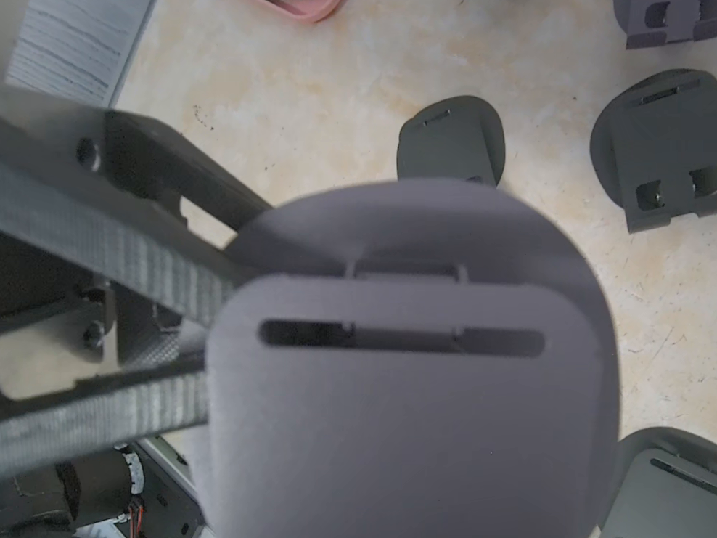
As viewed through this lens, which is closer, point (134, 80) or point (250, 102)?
point (250, 102)

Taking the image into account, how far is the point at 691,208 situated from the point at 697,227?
0.019m

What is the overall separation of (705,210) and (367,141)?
0.242m

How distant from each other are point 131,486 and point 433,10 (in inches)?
17.99

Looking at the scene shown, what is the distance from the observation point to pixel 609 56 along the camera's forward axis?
1.092ft

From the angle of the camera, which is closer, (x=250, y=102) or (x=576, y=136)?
(x=576, y=136)

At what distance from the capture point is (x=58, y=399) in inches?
3.46

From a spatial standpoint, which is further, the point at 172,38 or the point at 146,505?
the point at 172,38

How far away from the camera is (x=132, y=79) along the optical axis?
0.553 m

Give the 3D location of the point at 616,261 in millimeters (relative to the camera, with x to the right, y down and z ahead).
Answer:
(167, -3, 306)

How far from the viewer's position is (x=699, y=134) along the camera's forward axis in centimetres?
28.2

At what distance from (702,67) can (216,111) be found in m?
0.389

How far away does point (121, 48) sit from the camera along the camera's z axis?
565 millimetres

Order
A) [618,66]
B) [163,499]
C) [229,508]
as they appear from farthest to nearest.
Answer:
1. [163,499]
2. [618,66]
3. [229,508]

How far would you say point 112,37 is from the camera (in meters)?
0.573

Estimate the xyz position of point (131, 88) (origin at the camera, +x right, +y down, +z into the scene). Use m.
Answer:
(-0.230, -0.166, 0.552)

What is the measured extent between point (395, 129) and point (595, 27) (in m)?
0.150

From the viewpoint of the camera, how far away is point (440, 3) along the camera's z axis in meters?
0.398

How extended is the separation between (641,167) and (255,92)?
328mm

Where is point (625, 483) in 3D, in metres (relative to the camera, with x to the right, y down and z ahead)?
(0.159, 0.119, 0.265)

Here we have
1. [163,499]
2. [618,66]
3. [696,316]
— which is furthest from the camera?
[163,499]

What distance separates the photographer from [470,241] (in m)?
0.080

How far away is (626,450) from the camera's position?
28.1 cm
